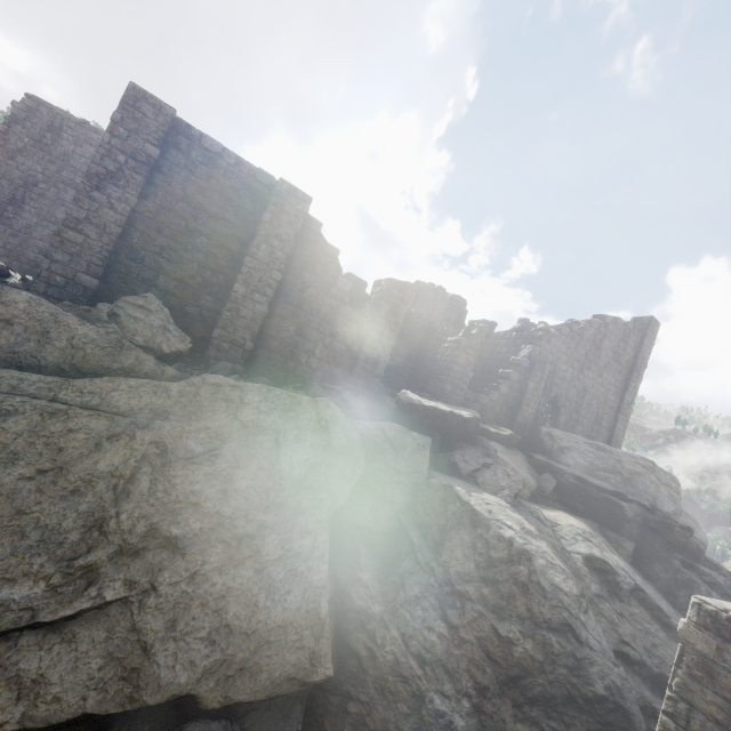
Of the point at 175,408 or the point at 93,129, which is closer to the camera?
the point at 175,408

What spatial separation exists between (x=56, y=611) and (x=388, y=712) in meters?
6.18

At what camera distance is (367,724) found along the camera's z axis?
7145mm

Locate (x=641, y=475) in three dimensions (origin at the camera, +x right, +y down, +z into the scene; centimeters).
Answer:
(1305, 522, 1730)

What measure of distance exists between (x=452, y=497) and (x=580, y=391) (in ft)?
56.6

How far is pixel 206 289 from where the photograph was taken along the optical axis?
12180 mm

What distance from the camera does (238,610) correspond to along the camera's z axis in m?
6.86

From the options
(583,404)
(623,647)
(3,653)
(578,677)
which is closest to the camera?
(3,653)

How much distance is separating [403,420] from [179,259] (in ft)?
29.4

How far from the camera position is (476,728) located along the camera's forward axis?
665 centimetres

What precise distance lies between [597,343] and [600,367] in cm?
159

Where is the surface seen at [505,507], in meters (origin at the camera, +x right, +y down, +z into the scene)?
(3.71, 3.78, 9.70)

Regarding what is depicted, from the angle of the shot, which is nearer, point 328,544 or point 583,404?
point 328,544

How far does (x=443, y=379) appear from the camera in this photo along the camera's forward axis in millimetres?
17125

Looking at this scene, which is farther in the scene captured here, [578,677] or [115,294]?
[115,294]

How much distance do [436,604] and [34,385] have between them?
9558 millimetres

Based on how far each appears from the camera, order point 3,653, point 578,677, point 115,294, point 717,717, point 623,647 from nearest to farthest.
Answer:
point 717,717 → point 3,653 → point 578,677 → point 623,647 → point 115,294

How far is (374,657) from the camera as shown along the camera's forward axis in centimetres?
732

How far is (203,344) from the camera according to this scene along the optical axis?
40.3ft

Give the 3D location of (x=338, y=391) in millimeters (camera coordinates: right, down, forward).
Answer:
(-978, 937, 13320)

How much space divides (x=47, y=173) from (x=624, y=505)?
3465 centimetres

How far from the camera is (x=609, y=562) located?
1022 cm

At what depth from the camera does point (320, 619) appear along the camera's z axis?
729cm
